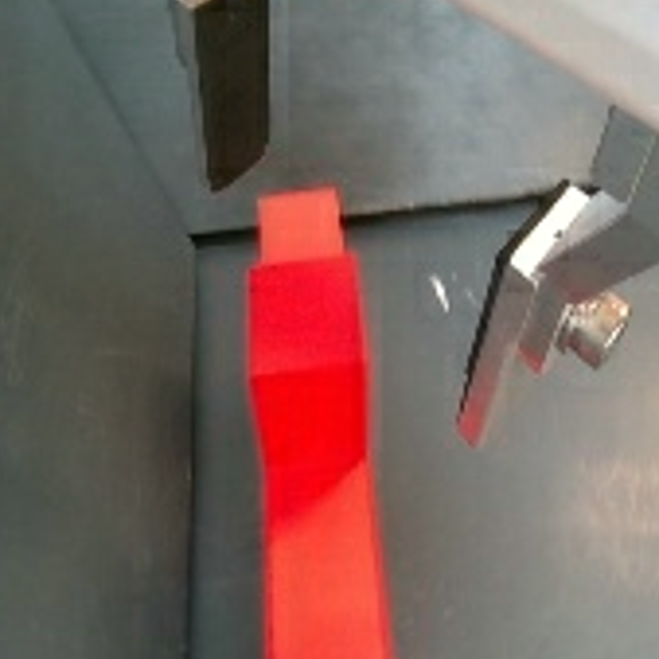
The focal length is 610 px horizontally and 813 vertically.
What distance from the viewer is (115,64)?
0.311 m

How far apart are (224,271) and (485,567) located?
16.8cm

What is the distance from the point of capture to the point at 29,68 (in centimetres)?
27.2

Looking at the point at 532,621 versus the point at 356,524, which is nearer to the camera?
the point at 356,524

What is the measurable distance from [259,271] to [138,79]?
0.180m

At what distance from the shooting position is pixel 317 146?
318mm

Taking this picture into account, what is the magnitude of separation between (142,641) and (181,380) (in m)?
0.092

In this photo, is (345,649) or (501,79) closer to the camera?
(345,649)

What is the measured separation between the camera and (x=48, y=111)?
0.271 meters

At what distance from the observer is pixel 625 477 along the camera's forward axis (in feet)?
0.815

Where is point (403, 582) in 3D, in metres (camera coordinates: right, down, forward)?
(0.028, 0.072, 0.229)

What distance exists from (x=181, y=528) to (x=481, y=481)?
121 mm

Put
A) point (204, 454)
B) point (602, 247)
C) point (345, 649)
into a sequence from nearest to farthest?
point (602, 247) → point (345, 649) → point (204, 454)

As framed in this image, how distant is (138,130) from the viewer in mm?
314

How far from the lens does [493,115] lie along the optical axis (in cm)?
32.1

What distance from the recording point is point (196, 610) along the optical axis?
0.740ft

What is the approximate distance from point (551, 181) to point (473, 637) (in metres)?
0.188

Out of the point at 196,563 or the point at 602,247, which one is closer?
the point at 602,247

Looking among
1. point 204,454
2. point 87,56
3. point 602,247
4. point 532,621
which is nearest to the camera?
point 602,247

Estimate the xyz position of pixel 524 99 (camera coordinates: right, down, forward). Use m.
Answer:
(0.099, -0.087, 0.321)

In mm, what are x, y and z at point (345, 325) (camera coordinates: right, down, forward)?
(4, -1, 161)

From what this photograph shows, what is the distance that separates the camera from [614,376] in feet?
0.897

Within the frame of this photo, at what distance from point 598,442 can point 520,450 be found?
33 millimetres
